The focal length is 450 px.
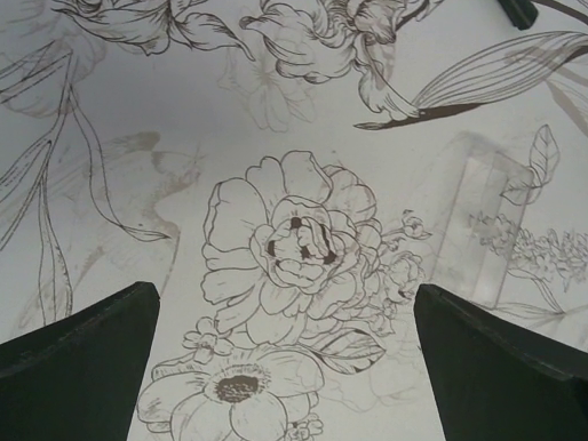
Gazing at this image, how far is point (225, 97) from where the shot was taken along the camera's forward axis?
0.743 feet

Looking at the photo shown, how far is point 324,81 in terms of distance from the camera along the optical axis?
24.8 centimetres

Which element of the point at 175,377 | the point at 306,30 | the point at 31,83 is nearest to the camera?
the point at 31,83

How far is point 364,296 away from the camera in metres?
0.262

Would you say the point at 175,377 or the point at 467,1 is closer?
the point at 175,377

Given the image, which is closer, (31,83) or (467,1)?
(31,83)

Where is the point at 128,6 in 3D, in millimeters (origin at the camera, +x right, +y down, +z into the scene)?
(-76, -98, 207)

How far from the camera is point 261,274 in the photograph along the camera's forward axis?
236 mm

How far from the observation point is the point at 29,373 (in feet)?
0.251

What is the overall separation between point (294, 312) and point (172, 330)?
0.217ft

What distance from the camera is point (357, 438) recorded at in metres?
0.263

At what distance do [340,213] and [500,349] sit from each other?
0.168 metres

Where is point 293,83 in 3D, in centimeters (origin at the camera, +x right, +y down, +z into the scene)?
(0.0, -7.2, 24.1)

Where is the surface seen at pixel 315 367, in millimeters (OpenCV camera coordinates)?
(12, 83, 250)

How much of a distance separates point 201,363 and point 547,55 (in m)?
0.306

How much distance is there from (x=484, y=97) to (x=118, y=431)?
0.281 m

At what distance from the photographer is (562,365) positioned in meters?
0.077

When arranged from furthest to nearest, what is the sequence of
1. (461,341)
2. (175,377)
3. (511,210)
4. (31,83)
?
(511,210), (175,377), (31,83), (461,341)

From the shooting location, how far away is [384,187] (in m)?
0.265

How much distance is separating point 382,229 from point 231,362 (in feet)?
0.377

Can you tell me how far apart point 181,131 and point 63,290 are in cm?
9.2

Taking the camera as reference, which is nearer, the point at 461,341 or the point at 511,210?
the point at 461,341

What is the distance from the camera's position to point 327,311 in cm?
25.3
